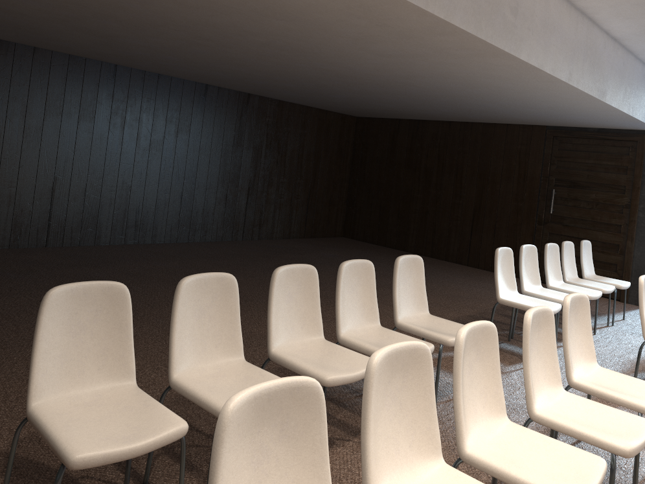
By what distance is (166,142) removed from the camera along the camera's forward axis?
823cm

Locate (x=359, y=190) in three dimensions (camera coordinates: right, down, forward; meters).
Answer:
(0.74, -1.03, 11.31)

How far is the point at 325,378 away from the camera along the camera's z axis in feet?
9.41

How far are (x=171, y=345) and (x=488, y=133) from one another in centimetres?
794

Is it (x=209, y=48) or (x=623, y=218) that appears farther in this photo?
(x=623, y=218)

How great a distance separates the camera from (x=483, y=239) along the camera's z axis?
959cm

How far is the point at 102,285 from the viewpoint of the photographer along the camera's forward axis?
2.43 m

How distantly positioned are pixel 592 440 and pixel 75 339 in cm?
221

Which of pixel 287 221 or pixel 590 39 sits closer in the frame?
pixel 590 39

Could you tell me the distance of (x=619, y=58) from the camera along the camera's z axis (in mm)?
5990

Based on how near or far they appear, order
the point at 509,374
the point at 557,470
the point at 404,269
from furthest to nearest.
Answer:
the point at 509,374 → the point at 404,269 → the point at 557,470

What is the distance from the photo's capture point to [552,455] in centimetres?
239

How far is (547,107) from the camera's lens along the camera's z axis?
670 centimetres

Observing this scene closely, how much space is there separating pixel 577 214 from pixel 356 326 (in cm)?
616

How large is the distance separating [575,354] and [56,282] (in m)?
4.69

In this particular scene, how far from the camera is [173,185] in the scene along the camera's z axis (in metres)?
8.47

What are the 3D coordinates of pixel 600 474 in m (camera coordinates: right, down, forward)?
(1.04, 0.85, 2.28)

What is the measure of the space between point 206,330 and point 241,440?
1.35 m

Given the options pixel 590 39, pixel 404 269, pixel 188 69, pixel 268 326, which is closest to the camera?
pixel 268 326

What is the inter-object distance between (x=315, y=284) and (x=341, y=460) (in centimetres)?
92

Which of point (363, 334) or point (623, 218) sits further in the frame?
point (623, 218)

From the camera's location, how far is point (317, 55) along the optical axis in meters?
5.04

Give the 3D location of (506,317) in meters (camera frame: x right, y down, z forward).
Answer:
(2.06, 0.82, 6.56)
